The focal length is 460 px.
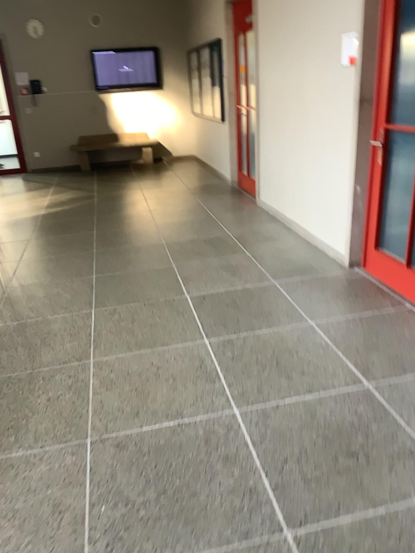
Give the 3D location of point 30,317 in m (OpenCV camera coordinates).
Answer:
(-1.27, 0.30, 3.29)

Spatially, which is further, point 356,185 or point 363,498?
point 356,185

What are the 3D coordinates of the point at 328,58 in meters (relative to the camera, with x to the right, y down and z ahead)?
(0.94, -1.69, 3.61)

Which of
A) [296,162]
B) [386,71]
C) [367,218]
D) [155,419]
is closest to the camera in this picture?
[155,419]

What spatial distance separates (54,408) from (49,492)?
0.54 m

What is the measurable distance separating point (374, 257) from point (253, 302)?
3.24 ft

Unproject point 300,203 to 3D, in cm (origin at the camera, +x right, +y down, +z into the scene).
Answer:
(91, -71, 455)

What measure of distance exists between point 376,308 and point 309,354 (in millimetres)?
732

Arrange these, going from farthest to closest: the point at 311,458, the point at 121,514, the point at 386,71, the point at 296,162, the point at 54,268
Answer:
1. the point at 296,162
2. the point at 54,268
3. the point at 386,71
4. the point at 311,458
5. the point at 121,514

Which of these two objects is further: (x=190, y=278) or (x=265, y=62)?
(x=265, y=62)

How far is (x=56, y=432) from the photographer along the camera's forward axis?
2.16 metres

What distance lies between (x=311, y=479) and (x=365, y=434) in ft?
1.22

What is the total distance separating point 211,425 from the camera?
7.04 feet

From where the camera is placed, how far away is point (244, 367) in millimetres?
2566

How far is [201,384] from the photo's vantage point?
2443 millimetres

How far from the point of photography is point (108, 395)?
2395 mm

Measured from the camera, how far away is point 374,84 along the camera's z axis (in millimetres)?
3176

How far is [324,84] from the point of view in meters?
3.73

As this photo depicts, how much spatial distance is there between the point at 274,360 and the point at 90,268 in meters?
2.15

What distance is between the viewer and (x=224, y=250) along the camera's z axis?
170 inches

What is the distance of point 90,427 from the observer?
2.18 meters

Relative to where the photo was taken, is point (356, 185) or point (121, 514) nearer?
point (121, 514)

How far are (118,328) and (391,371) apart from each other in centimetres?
168
